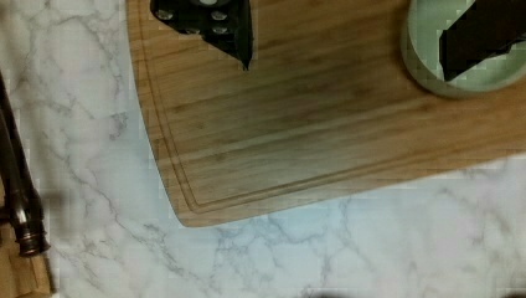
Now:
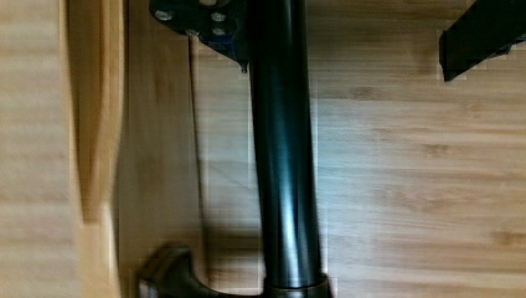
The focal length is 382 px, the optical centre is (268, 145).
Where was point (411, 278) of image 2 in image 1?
[323, 127]
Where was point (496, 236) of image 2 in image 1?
[358, 94]
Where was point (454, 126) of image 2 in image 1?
[323, 47]
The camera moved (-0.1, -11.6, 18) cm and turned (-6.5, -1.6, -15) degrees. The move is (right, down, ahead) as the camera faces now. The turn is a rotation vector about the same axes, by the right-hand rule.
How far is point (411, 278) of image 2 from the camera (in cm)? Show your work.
Match in image 1: (323, 127)
Lens distortion: small
With the camera's turn undone = (323, 127) rotated by (6.5, 1.6, 15) degrees = (343, 100)
Shift in y = 100 − 278 = -178 px
Pixels from centre = 100 − 145 = -45 px
Depth = (focal length × move down − pixels from centre × move ahead) / shift = (382 × (-11.6) − (-45) × 18) / (-178) = (-4431.2 − (-810)) / (-178) = -3621.2 / (-178) = 20.3 cm
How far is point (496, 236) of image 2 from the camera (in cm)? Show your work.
Match in image 1: (358, 94)
Lens distortion: small
With the camera's turn undone = (358, 94) rotated by (6.5, 1.6, 15) degrees = (387, 76)
Shift in y = 76 − 236 = -160 px
Pixels from centre = 76 − 145 = -69 px
Depth = (focal length × move down − pixels from centre × move ahead) / shift = (382 × (-11.6) − (-69) × 18) / (-160) = (-4431.2 − (-1242)) / (-160) = -3189.2 / (-160) = 19.9 cm
